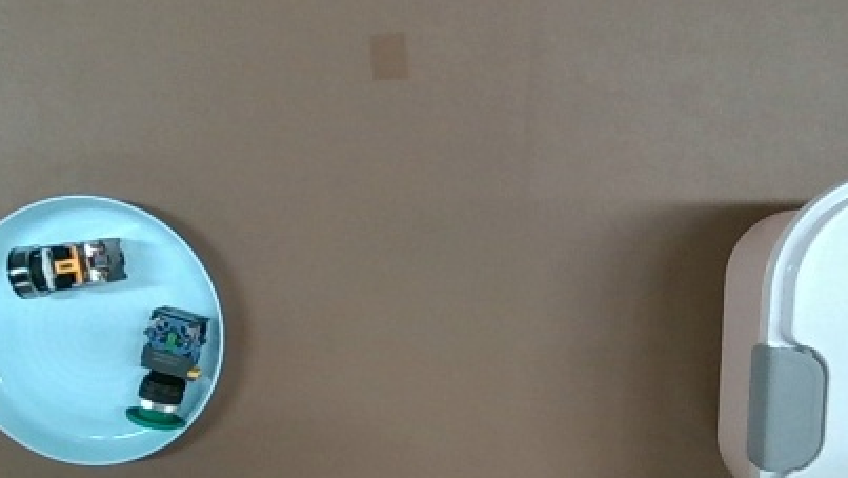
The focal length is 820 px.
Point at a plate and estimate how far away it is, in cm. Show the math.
Location: (49, 363)
Endpoints: (86, 196), (86, 464)
Apparent size = 464 − 196 = 268 px
Actual size ≈ 18.4 cm
Distance from the camera = focal length × actual size ÷ apparent size = 820 × 18.4 ÷ 268 = 56.3 cm
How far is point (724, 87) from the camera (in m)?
0.536
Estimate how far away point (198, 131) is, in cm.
54.4
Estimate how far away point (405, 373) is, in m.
0.567
